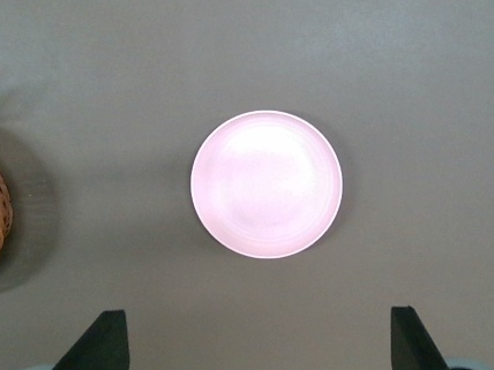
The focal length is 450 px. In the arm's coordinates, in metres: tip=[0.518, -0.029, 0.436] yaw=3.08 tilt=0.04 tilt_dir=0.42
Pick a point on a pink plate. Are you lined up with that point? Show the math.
Pink plate: pixel (267, 178)
Spot straight below the gripper: (289, 155)
Gap right in the picture: about -0.029 m
Gap up in the picture: about -0.029 m
Picture right, in the arm's axes = (cos(yaw), sin(yaw)) = (cos(3.08), sin(3.08)) = (-0.998, 0.062)
Picture up, in the arm's axes = (-sin(yaw), cos(yaw)) = (-0.062, -0.998)
Move = gap right * picture right + gap up * picture up = -0.029 * (-0.998, 0.062) + (-0.029) * (-0.062, -0.998) = (0.031, 0.027) m
Goal = tip + move = (0.518, -0.029) + (0.031, 0.027) = (0.549, -0.002) m
Distance to move = sqrt(0.031^2 + 0.027^2) = 0.041 m
Lined up (within 0.02 m)? 0.041 >= 0.02, so no
